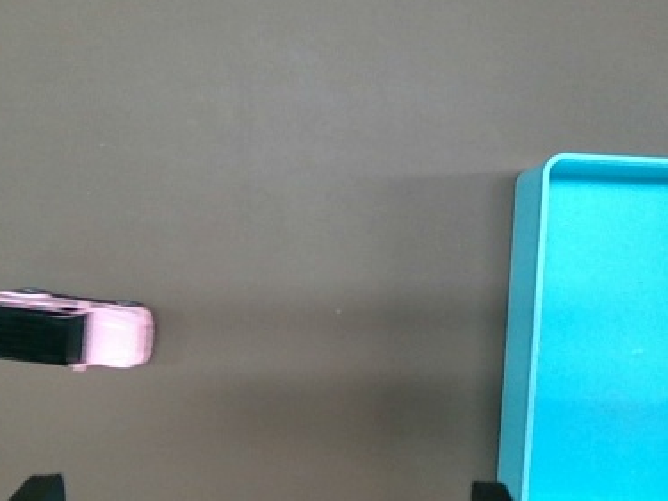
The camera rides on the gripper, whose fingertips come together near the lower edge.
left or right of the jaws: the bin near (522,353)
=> Right
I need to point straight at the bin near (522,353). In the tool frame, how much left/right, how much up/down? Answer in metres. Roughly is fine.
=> Right 0.16 m, down 0.06 m
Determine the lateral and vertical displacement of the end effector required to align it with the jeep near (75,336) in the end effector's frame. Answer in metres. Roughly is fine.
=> Left 0.17 m, down 0.05 m
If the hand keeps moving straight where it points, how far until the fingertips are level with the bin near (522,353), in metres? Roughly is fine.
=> 0.34 m
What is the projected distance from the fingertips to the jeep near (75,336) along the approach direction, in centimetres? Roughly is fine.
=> 34 cm
